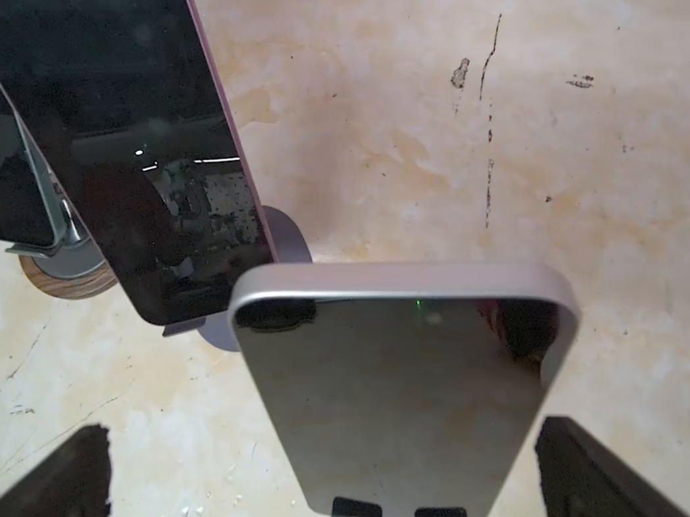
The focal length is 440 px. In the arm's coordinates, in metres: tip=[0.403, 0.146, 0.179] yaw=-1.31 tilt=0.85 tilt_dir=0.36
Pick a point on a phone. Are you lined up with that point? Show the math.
Phone: pixel (85, 32)
Where the gripper would land if it went straight down: (338, 445)
Gap right in the picture ≈ -0.081 m
Gap up in the picture ≈ 0.117 m
Picture right, in the arm's axes = (cos(yaw), sin(yaw)) = (cos(-1.31), sin(-1.31)) = (0.258, -0.966)
Picture up, in the arm's axes = (-sin(yaw), cos(yaw)) = (0.966, 0.258)
Move = gap right × picture right + gap up × picture up = -0.081 × (0.258, -0.966) + 0.117 × (0.966, 0.258) = (0.092, 0.108) m
New position = tip + move = (0.403, 0.146) + (0.092, 0.108) = (0.495, 0.254) m
Distance to move = √(0.092² + 0.108²) = 0.142 m
Lined up (within 0.02 m)? 0.142 ≥ 0.02, so no
